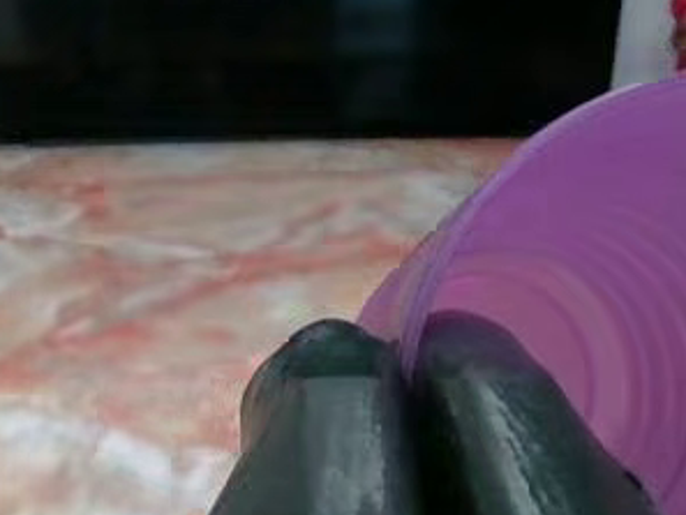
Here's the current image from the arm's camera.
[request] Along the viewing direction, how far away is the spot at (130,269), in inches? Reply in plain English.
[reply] The camera is separated from the spot at (130,269) by 24.4 inches.
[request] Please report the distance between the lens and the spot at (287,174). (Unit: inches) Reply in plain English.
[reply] The spot at (287,174) has a depth from the camera of 35.3 inches.
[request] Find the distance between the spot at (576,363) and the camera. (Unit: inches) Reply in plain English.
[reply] The camera is separated from the spot at (576,363) by 6.1 inches.
